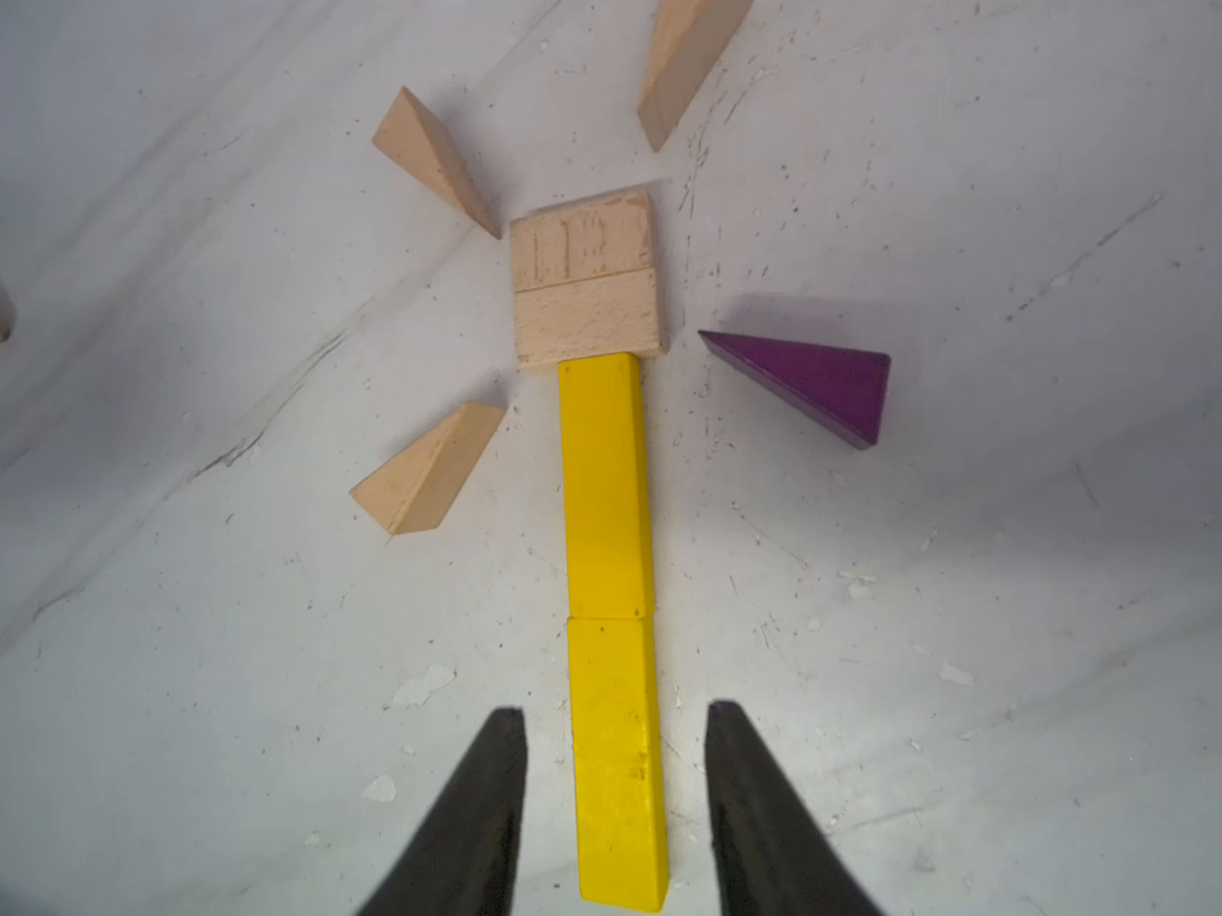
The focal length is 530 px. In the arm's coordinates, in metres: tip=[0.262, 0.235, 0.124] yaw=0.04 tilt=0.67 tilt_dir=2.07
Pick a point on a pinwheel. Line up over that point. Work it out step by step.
Pinwheel: at (600, 459)
Where the gripper would land: (713, 616)
Error right in the image ≈ -0.041 m
Error up in the image ≈ 0.055 m
Image right, in the arm's axes = (cos(yaw), sin(yaw)) = (cos(0.04), sin(0.04)) = (0.999, 0.040)
Image up, in the arm's axes = (-sin(yaw), cos(yaw)) = (-0.040, 0.999)
Move = error right * image right + error up * image up = -0.041 * (0.999, 0.040) + 0.055 * (-0.040, 0.999) = (-0.043, 0.053) m
Goal = tip + move = (0.262, 0.235) + (-0.043, 0.053) = (0.219, 0.288) m
Length of the move = sqrt((-0.043)^2 + 0.053^2) = 0.068 m
Lined up already (within 0.02 m)? 0.068 >= 0.02, so no
